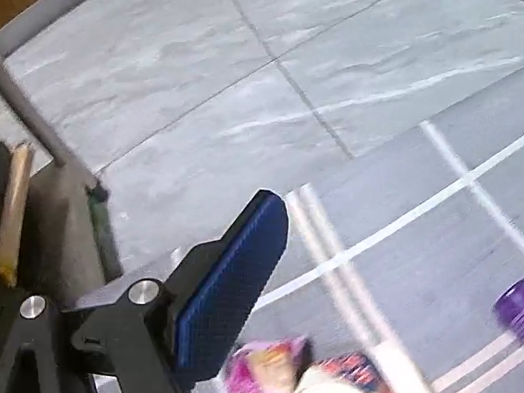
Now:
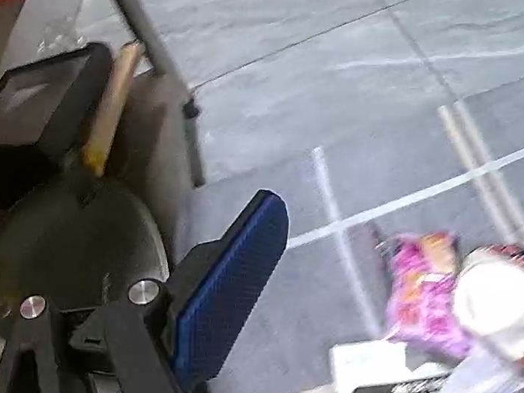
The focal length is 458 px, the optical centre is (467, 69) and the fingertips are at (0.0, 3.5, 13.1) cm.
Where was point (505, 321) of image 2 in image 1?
out of view
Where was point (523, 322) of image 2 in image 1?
out of view
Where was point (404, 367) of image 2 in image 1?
out of view
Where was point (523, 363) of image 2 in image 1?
out of view
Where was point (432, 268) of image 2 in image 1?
[264, 391]
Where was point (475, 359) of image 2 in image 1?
out of view
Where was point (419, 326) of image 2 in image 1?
out of view
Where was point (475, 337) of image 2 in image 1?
out of view
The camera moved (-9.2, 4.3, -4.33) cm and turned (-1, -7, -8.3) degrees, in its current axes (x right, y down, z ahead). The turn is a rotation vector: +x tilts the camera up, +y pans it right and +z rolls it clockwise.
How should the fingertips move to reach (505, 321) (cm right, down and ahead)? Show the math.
Match in image 1: out of view, so can't triangulate
Depth by eye ≈ 22.3 cm
Right of the camera ≈ 2.1 cm
Down from the camera ≈ 13.8 cm
From the fingertips = (right, down, depth) − fingertips = (2.1, 13.8, 22.3) − (0.0, 3.5, 13.1) = (2.1, 10.3, 9.2) cm
Between the fingers? no
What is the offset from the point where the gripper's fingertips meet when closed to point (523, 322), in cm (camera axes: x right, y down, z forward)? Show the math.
Match in image 1: out of view, so can't triangulate
Depth by eye ≈ 22.4 cm
Right of the camera ≈ 3.1 cm
Down from the camera ≈ 14.0 cm
From the fingertips = (right, down, depth) − fingertips = (3.1, 14.0, 22.4) − (0.0, 3.5, 13.1) = (3.1, 10.5, 9.3) cm
Between the fingers? no
